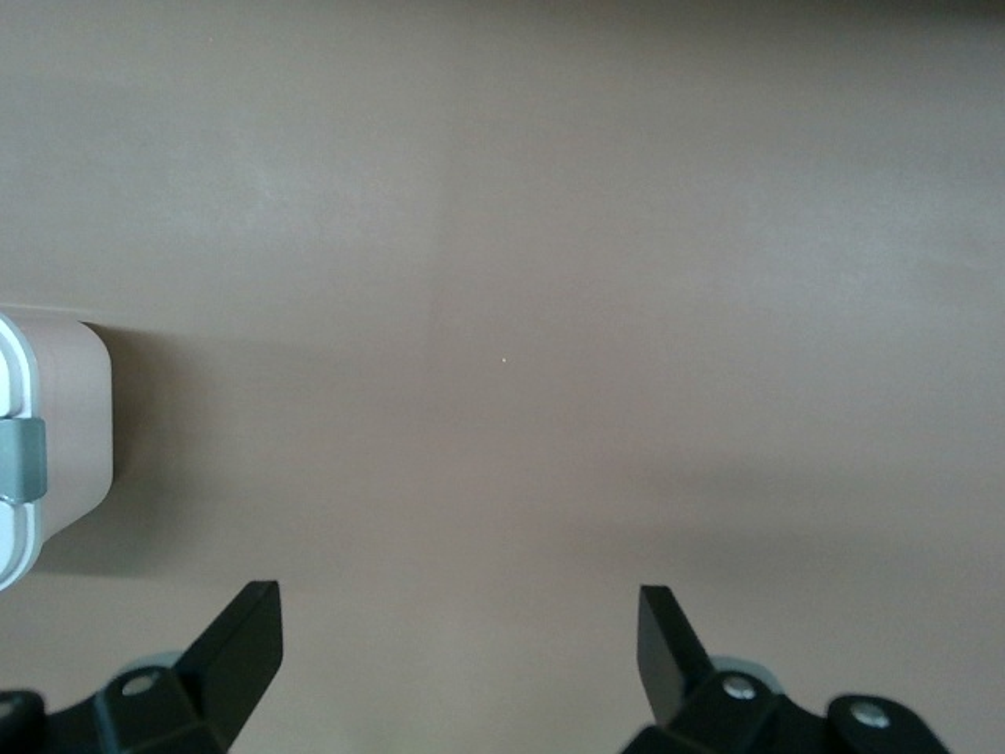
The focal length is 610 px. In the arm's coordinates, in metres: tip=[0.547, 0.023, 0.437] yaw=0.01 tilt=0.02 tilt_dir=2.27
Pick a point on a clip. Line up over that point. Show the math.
Clip: at (21, 459)
Going straight down, the gripper lands at: (496, 395)
Offset right in the image ≈ -0.340 m
Offset up in the image ≈ -0.023 m
Image right, in the arm's axes = (cos(yaw), sin(yaw)) = (cos(0.01), sin(0.01)) = (1.000, 0.010)
Image up, in the arm's axes = (-sin(yaw), cos(yaw)) = (-0.010, 1.000)
Move = offset right · image right + offset up · image up = -0.340 · (1.000, 0.010) + (-0.023) · (-0.010, 1.000) = (-0.340, -0.026) m
Goal = tip + move = (0.547, 0.023) + (-0.340, -0.026) = (0.207, -0.003) m
Distance to move = √((-0.340)² + (-0.026)²) = 0.341 m
Already lined up (within 0.02 m)? 0.341 ≥ 0.02, so no
